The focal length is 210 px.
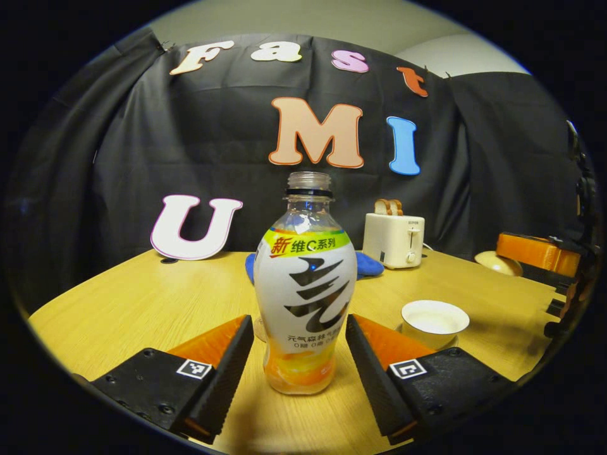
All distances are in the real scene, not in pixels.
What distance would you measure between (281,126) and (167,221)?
50.6 centimetres

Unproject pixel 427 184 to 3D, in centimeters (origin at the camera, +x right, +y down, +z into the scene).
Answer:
(51.3, -20.2, 70.6)

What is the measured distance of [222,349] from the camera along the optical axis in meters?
0.09

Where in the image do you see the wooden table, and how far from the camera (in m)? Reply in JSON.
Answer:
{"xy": [148, 303], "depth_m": 0.223}

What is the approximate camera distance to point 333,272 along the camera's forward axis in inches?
3.78

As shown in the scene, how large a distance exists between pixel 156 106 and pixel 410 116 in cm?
106.3

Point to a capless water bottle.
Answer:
(303, 297)

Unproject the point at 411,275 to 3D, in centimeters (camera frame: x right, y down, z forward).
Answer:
(25.1, 12.4, 40.7)

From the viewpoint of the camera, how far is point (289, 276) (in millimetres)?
94

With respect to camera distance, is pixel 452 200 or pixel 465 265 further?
pixel 452 200

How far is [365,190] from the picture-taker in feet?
2.33

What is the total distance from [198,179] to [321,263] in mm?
621

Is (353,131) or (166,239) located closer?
(166,239)

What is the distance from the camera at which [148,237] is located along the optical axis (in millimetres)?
534

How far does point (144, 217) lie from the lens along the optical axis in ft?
1.71

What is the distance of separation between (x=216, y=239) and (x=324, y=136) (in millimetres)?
525

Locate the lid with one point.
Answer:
[497, 263]

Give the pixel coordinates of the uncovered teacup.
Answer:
(435,318)

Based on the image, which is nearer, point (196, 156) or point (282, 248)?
point (282, 248)

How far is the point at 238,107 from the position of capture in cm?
56.4

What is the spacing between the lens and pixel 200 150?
0.56 metres
